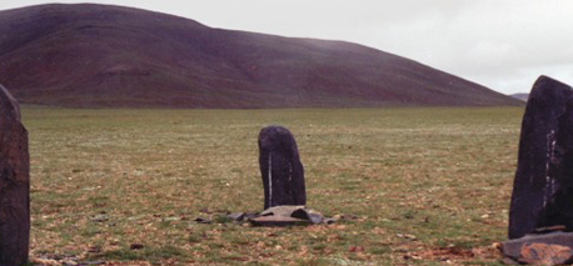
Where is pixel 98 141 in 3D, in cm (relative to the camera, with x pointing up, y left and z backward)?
(-58, 1239, -4443)

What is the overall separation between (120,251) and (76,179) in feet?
41.5

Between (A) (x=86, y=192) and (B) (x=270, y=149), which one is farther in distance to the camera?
(A) (x=86, y=192)

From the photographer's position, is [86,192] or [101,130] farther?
[101,130]

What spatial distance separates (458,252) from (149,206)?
913cm

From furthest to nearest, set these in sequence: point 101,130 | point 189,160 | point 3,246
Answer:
point 101,130 > point 189,160 > point 3,246

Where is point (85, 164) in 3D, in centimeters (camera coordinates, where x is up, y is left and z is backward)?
(-140, 900, -3024)

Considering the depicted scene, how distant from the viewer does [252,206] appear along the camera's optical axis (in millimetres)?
18999

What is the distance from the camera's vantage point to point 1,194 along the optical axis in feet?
37.3

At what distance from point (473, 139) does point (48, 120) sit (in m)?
50.8

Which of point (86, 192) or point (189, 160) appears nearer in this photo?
point (86, 192)

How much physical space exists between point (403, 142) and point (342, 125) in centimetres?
2501

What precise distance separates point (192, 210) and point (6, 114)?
292 inches

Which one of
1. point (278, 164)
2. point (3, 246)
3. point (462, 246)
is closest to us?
point (3, 246)

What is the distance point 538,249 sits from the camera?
12155mm

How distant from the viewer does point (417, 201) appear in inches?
769

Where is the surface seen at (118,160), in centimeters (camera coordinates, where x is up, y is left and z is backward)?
(-132, 804, -3226)

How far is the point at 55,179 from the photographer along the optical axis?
2471cm

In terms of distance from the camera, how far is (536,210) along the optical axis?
1336 centimetres

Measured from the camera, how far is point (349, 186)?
2286cm

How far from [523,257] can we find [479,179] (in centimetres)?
1277

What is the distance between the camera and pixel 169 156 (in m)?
34.0

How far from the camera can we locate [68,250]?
13159 millimetres
